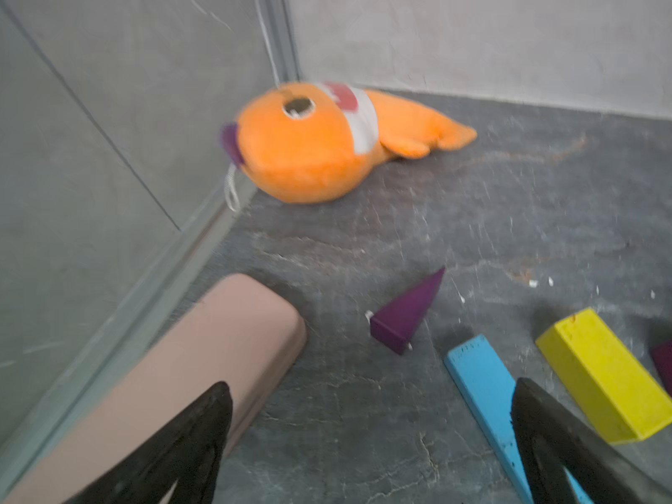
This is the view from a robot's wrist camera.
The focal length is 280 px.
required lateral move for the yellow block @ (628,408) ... right
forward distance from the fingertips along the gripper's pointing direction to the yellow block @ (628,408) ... 0.030 m
